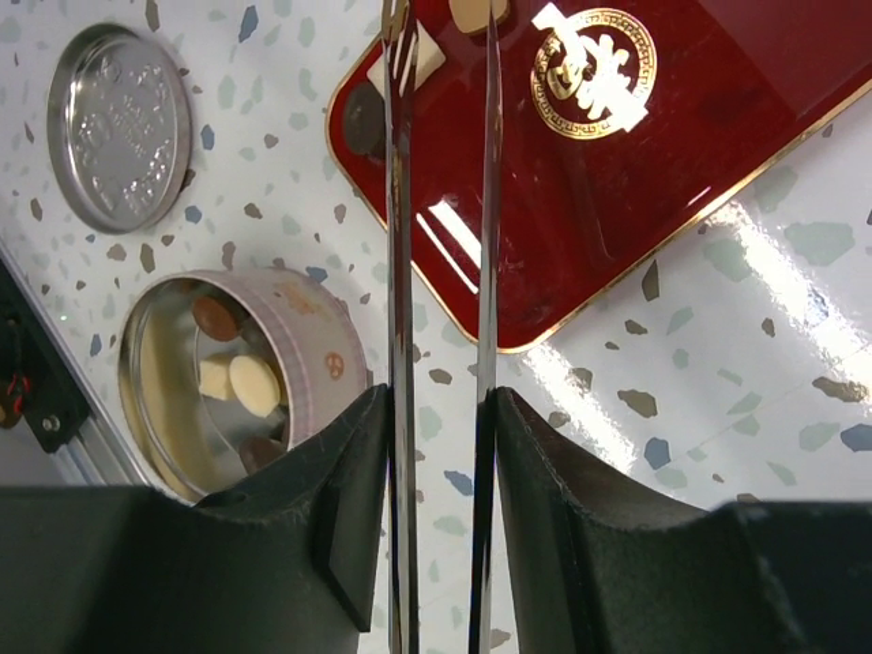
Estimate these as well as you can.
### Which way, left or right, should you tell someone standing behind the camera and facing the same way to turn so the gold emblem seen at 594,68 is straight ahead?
Right.

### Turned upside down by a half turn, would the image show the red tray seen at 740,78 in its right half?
No.

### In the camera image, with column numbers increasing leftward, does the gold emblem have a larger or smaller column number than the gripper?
Smaller.

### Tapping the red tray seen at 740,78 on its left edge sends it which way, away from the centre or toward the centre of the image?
Away from the centre.

